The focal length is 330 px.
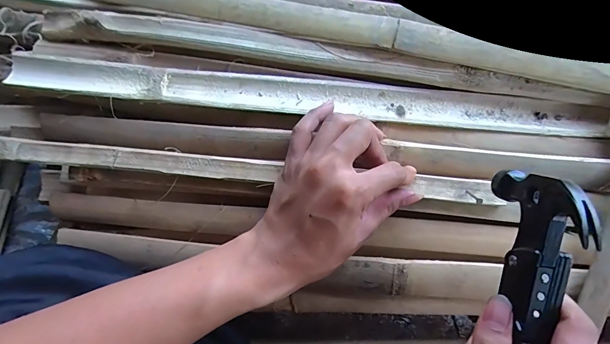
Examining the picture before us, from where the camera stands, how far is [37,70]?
0.31 metres

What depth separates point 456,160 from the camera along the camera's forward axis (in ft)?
0.90

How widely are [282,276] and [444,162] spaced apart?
16.3 centimetres

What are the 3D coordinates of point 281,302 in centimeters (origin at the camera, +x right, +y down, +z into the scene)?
(-2.1, 12.0, 29.9)

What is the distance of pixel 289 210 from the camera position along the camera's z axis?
23.8cm

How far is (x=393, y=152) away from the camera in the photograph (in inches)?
10.85

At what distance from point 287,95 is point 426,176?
13.8cm

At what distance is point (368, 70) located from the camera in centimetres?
28.8

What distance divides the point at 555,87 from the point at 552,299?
0.18 m

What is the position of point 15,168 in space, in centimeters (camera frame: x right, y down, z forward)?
(-40.1, -0.4, 45.7)

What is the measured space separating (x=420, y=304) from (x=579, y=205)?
0.16 meters

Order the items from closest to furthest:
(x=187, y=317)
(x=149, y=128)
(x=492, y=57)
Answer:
(x=187, y=317), (x=492, y=57), (x=149, y=128)

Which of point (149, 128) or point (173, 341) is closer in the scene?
point (173, 341)

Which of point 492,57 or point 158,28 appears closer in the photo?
point 492,57

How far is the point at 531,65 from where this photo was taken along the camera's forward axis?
26.2cm

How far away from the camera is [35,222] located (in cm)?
43.7

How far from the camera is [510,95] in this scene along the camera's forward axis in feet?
0.91

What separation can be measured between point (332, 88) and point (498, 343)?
220mm

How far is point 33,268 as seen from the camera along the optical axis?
265 mm

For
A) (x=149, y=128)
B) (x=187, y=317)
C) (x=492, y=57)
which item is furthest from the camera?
(x=149, y=128)

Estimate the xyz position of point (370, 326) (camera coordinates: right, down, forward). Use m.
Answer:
(0.077, 0.182, 0.382)

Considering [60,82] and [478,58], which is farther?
[60,82]

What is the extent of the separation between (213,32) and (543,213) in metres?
0.29
